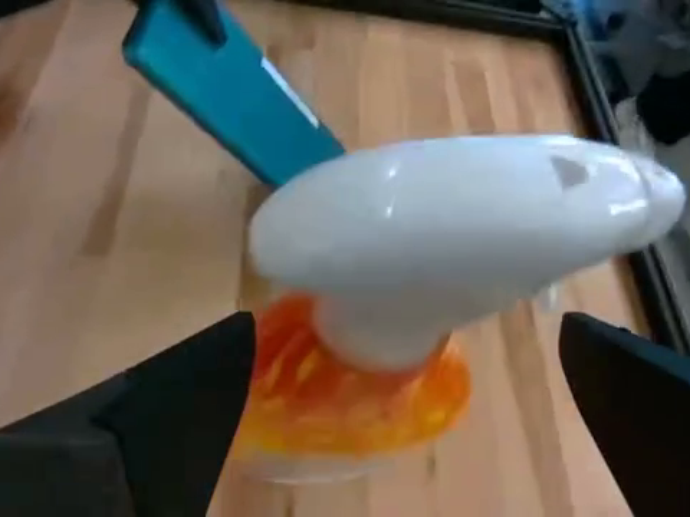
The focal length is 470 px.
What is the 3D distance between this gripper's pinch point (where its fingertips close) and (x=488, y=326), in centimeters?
27.3

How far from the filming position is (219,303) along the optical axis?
342 mm

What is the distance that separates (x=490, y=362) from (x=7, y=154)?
0.403 m

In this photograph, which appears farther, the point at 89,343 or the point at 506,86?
the point at 506,86

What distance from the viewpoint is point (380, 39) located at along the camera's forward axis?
1.650ft

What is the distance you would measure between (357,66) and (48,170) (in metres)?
0.292

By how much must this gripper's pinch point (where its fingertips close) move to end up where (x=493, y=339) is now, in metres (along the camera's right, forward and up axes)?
(0.098, 0.249, -0.044)

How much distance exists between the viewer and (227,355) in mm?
91

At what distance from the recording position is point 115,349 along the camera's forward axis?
1.042ft

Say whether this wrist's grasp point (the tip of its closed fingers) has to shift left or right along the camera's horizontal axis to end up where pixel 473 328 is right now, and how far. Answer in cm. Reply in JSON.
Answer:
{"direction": "right", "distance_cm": 8.3}

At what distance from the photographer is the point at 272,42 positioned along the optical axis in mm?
476

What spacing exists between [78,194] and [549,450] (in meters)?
0.397

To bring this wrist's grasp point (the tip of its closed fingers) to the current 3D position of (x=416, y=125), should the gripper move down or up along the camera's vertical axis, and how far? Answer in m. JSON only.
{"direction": "up", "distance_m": 0.148}

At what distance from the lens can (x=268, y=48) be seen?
1.546 feet

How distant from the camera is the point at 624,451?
0.266 feet

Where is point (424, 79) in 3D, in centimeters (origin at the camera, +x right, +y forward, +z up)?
(8.4, 48.3, 18.7)

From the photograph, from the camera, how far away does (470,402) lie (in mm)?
332

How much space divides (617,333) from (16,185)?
412mm

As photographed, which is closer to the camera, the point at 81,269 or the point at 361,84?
the point at 81,269

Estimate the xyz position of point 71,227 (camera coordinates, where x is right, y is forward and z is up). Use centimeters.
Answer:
(-19.9, 35.3, 2.3)

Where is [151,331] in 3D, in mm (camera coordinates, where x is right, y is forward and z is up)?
(-131, 326, -49)

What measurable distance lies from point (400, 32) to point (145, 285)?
378 mm

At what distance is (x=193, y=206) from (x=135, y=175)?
53 millimetres

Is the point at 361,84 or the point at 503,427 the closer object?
the point at 503,427

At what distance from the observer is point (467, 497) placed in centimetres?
30.2
